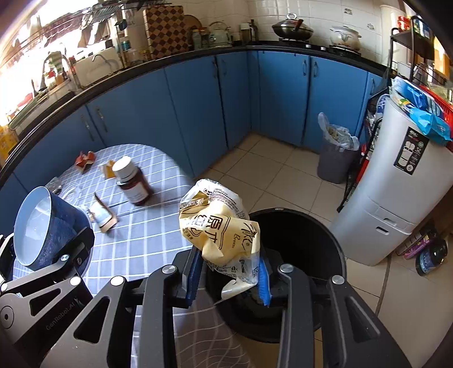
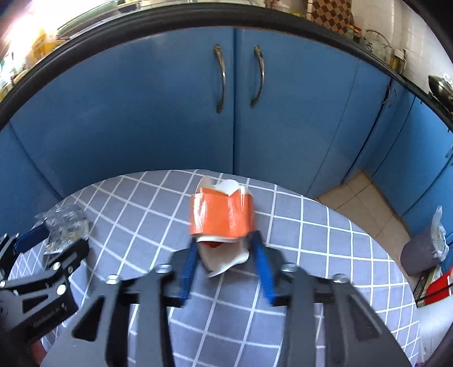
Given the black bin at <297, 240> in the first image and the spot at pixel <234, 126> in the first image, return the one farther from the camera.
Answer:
The spot at pixel <234, 126> in the first image
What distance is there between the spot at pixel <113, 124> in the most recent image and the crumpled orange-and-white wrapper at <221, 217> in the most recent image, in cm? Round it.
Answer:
21 cm
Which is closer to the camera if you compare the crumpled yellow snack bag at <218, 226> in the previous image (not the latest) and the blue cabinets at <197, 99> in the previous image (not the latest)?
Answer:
The crumpled yellow snack bag
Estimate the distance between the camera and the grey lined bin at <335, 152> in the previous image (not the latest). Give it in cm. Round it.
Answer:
85 cm
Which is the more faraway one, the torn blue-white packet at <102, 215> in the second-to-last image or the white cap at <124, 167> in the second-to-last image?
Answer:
The torn blue-white packet
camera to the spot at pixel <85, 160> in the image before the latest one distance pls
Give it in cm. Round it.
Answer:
34 cm
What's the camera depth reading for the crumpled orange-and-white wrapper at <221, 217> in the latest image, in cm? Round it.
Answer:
11 cm
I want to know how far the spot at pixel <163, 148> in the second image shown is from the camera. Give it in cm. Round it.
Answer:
27 cm
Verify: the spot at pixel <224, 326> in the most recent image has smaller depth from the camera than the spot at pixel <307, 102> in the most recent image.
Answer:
Yep
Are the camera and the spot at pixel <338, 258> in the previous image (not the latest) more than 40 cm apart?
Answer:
Nope
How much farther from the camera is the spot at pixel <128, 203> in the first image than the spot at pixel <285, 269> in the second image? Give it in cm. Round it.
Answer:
18 cm
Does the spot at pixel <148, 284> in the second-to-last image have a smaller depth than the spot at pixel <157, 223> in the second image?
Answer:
Yep
